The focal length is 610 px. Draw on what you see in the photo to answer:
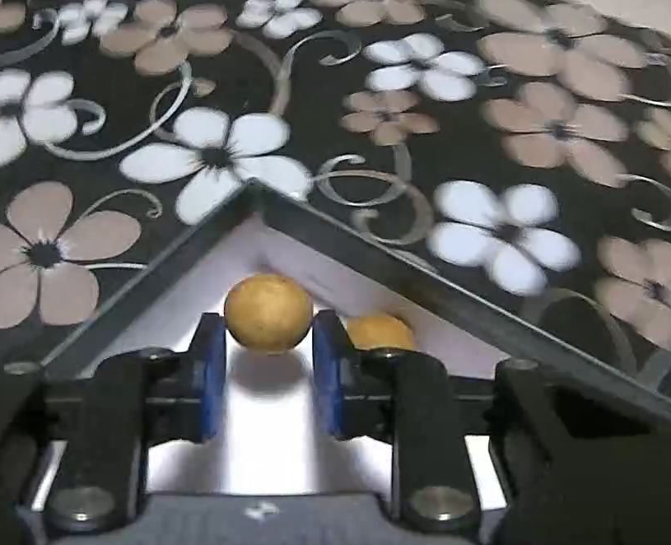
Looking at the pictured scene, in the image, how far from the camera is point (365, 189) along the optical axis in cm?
24.3

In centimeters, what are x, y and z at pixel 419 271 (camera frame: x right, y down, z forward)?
(2.4, 0.0, 17.2)

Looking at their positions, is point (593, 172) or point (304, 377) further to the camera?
point (593, 172)

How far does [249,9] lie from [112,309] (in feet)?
0.733

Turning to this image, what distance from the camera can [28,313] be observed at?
0.198 metres

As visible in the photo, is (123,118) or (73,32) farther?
(73,32)

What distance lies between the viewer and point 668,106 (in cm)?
29.2

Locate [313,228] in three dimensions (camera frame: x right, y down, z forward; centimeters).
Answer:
(-0.7, -1.3, 18.3)

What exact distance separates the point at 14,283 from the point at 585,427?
198mm

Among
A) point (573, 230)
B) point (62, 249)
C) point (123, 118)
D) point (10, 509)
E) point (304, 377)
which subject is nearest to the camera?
point (10, 509)

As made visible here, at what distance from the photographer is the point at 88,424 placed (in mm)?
73

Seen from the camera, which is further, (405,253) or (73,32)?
(73,32)

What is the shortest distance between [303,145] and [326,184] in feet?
0.079

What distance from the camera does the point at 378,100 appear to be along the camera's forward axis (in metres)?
0.276

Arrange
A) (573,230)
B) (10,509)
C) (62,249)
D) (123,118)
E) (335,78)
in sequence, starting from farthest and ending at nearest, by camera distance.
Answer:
(335,78) → (123,118) → (573,230) → (62,249) → (10,509)

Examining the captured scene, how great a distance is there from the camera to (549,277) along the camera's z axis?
0.735 feet

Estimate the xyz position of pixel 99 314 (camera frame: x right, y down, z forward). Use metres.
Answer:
(-0.062, 0.012, 0.153)

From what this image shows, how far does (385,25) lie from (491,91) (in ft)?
0.239

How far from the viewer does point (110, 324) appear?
15.8cm

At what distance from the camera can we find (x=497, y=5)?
33.6cm

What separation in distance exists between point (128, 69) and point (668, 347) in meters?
0.273

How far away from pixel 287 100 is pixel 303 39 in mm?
52

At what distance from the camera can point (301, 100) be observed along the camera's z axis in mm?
273
